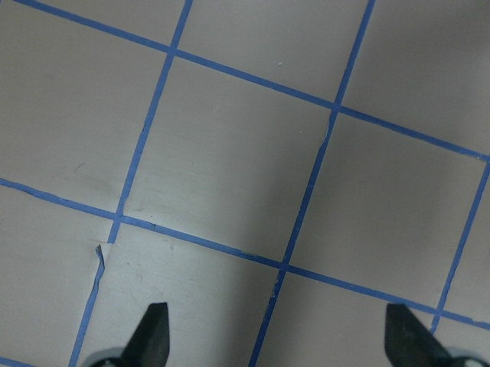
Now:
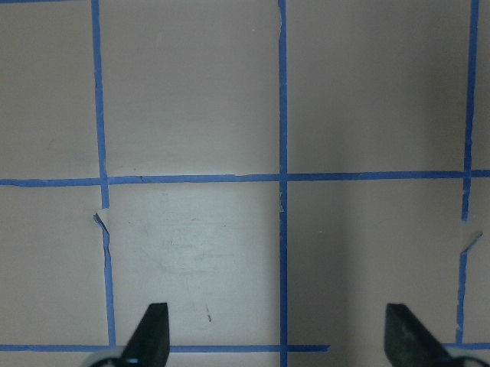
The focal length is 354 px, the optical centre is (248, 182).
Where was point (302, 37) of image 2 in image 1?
[339, 152]
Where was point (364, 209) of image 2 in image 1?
[343, 317]
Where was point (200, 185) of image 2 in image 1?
[207, 250]
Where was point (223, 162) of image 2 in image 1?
[235, 236]
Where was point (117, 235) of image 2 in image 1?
[112, 272]
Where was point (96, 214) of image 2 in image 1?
[99, 246]
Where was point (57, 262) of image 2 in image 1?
[43, 279]
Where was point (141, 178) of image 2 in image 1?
[154, 226]
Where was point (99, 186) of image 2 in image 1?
[111, 221]
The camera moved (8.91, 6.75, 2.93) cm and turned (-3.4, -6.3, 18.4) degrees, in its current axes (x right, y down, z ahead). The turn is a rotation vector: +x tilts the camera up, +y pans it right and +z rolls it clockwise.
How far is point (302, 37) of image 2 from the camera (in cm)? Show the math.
Same point in image 1: (339, 152)
Lens distortion: small
Without the rotation = (339, 152) rotated by (3.4, 6.3, -18.4) degrees = (364, 95)
Shift in x = 364 − 302 = 62 px
Pixels from centre = 364 − 248 = 116 px
Depth = (focal length × move right − pixels from centre × move ahead) ÷ shift = (354 × 8.91 − 116 × 2.93) ÷ 62 = (3154.14 − 339.88) ÷ 62 = 2814.26 ÷ 62 = 45.4 cm
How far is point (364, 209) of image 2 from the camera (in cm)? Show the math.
Same point in image 1: (343, 317)
Lens distortion: small
Without the rotation = (343, 317) rotated by (3.4, 6.3, -18.4) degrees = (419, 255)
Shift in x = 419 − 364 = 55 px
Pixels from centre = 419 − 248 = 171 px
Depth = (focal length × move right − pixels from centre × move ahead) ÷ shift = (354 × 8.91 − 171 × 2.93) ÷ 55 = (3154.14 − 501.03) ÷ 55 = 2653.11 ÷ 55 = 48.2 cm
